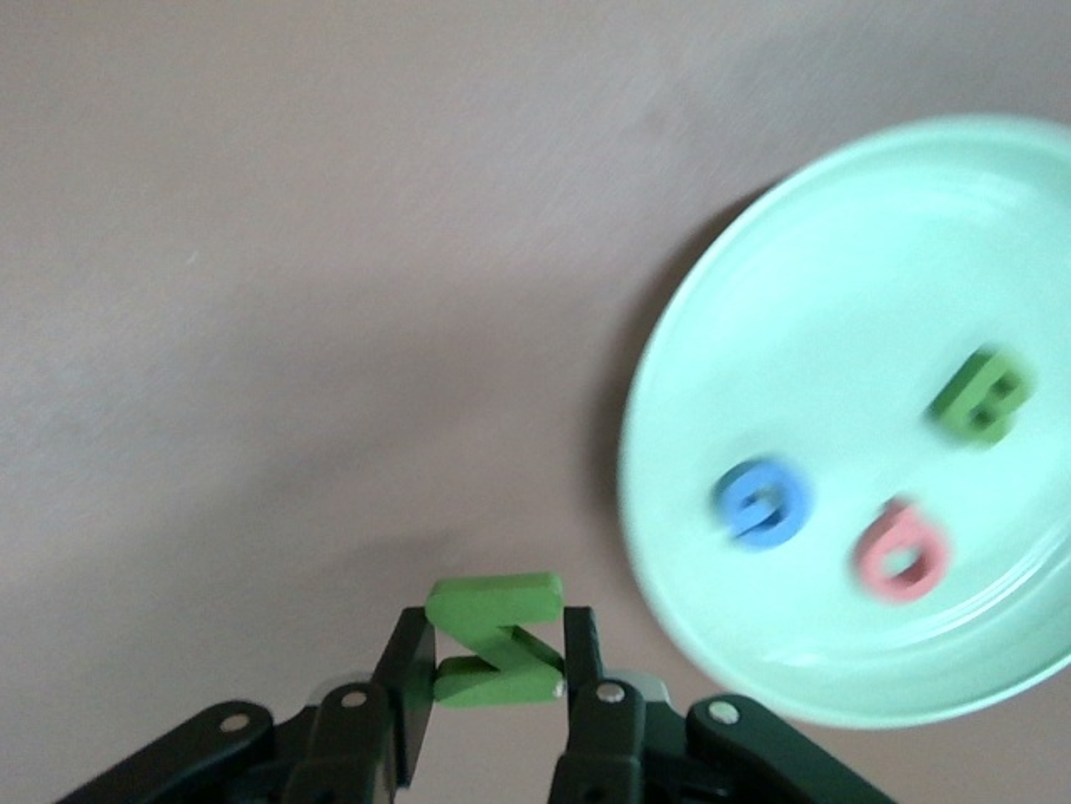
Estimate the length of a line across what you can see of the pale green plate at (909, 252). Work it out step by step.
Actual size ≈ 19.5 cm
Edge pixels: (845, 148), (845, 726)
Size in the image = 726 − 148 = 578 px
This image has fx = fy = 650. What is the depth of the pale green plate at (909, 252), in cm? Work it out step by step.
Depth = focal length × actual size ÷ size in the image = 650 × 19.5 ÷ 578 = 21.9 cm
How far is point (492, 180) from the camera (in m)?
0.205
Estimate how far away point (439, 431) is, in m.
0.221
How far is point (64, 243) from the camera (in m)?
0.201
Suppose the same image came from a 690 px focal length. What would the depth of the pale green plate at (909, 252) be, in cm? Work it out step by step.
Depth = focal length × actual size ÷ size in the image = 690 × 19.5 ÷ 578 = 23.3 cm
